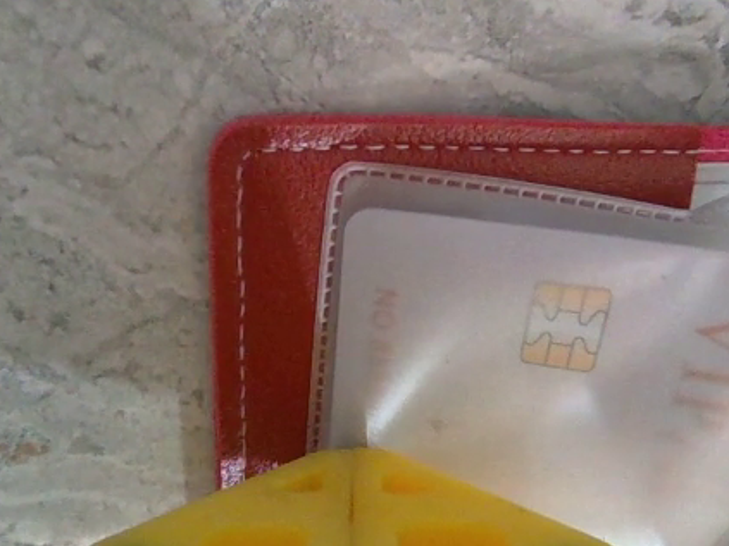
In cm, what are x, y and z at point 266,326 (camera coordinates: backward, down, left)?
(-8.2, 0.6, 1.2)

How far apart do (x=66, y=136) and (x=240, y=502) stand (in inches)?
1.68

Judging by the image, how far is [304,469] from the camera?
83 millimetres

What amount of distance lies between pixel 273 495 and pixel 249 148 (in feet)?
0.126

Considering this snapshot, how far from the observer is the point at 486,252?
0.263 feet

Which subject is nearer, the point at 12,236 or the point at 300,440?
the point at 12,236

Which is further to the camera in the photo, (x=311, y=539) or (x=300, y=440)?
(x=300, y=440)

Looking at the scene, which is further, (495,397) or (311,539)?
(495,397)

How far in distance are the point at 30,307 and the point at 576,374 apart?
6.6 centimetres

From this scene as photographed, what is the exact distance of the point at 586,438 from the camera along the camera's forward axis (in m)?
0.093

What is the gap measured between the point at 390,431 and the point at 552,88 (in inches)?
1.91

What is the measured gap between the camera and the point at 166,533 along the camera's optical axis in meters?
0.068

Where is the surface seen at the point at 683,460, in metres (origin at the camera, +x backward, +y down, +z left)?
(-0.095, 0.026, -0.044)

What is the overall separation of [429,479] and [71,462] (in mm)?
44

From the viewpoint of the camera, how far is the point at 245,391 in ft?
0.281

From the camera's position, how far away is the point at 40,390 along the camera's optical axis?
0.257 feet

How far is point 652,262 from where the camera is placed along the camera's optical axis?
0.083 metres

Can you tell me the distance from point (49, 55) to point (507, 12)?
0.050m

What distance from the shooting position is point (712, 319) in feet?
0.283

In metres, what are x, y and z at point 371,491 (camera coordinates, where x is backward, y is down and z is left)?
(-0.077, 0.024, -0.001)

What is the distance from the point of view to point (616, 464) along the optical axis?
0.314ft
